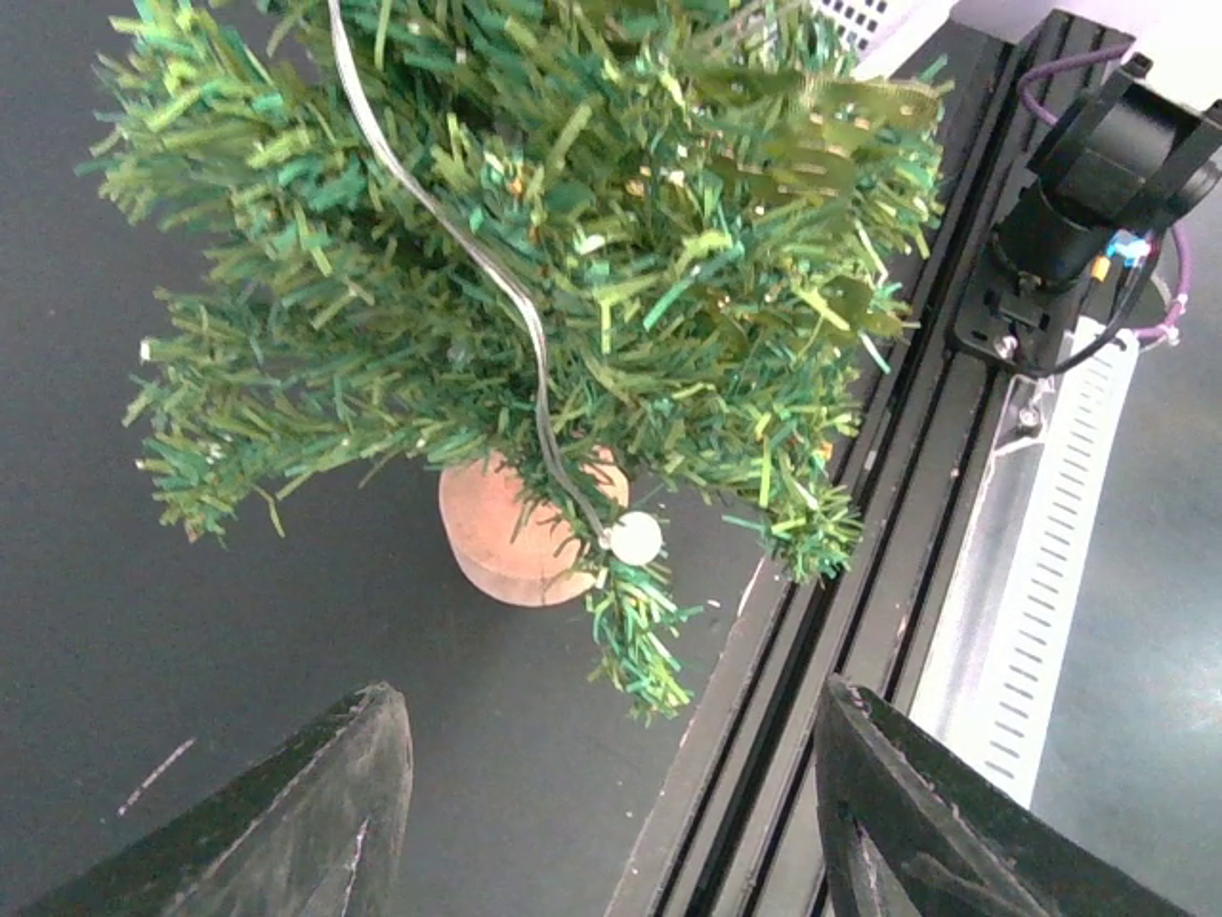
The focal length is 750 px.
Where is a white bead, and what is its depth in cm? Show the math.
Location: (631, 539)
Endpoints: (617, 558), (655, 520)
Span in the image = √((655 - 617)² + (558 - 520)²) = 54 px
True span ≈ 1.6 cm
Distance from the camera = focal length · true span / span in the image = 750 · 1.6 / 54 = 22.2 cm
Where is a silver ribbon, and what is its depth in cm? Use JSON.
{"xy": [476, 251], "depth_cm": 13.9}
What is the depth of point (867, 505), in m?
0.446
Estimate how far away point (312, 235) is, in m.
0.156
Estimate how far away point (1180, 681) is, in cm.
41.5
